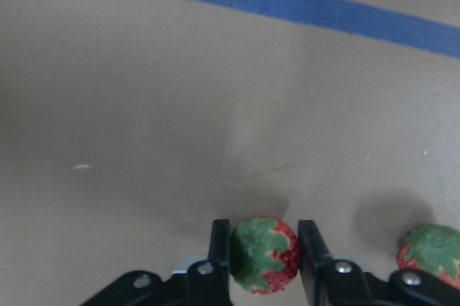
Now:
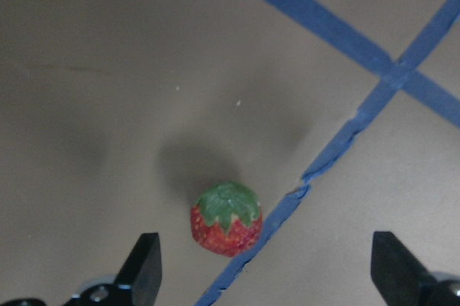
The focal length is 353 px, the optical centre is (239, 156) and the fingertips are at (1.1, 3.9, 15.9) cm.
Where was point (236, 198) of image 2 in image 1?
[451, 243]
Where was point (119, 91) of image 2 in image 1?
[315, 175]
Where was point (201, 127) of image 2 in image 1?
[393, 183]
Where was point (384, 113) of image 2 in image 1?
out of view
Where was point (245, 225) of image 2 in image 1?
out of view
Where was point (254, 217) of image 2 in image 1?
out of view
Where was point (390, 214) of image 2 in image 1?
out of view
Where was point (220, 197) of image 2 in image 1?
[434, 246]
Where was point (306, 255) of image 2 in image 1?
out of view
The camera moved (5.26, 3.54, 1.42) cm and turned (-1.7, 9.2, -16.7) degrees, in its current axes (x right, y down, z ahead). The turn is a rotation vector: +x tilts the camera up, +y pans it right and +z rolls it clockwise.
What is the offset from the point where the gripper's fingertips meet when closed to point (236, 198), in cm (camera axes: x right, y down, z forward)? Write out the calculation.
In image 1: (451, 243)
Lens distortion: small
Corrected for the turn = (451, 243) rotated by (1.7, -9.2, 16.7) degrees = (351, 271)
Parallax in x = 351 - 236 = 115 px
Pixels from centre = 351 - 239 = 112 px
Depth = (focal length * move right - pixels from centre * move ahead) / parallax = (353 * 5.26 - 112 * 1.42) / 115 = (1856.78 - 159.04) / 115 = 1697.74 / 115 = 14.8 cm
Right of the camera = (x - centre x) * depth / focal length = (236 - 239) * 14.8 / 353 = -0.1 cm
Down from the camera = (y - centre y) * depth / focal length = (198 - 156) * 14.8 / 353 = 1.8 cm
From the fingertips = (right, down, depth) - fingertips = (-0.1, 1.8, 14.8) - (1.1, 3.9, 15.9) = (-1.2, -2.1, -1.1) cm
Would the fingertips close on that exact spot? no
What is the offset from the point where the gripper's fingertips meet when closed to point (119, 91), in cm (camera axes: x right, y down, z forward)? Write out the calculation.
In image 1: (315, 175)
Lens distortion: small
Corrected for the turn = (315, 175) rotated by (1.7, -9.2, 16.7) degrees = (251, 177)
Parallax in x = 251 - 119 = 132 px
Pixels from centre = 251 - 239 = 12 px
Depth = (focal length * move right - pixels from centre * move ahead) / parallax = (353 * 5.26 - 12 * 1.42) / 132 = (1856.78 - 17.04) / 132 = 1839.74 / 132 = 13.9 cm
Right of the camera = (x - centre x) * depth / focal length = (119 - 239) * 13.9 / 353 = -4.7 cm
Down from the camera = (y - centre y) * depth / focal length = (91 - 156) * 13.9 / 353 = -2.6 cm
From the fingertips = (right, down, depth) - fingertips = (-4.7, -2.6, 13.9) - (1.1, 3.9, 15.9) = (-5.8, -6.5, -2.0) cm
Would the fingertips close on that exact spot? no
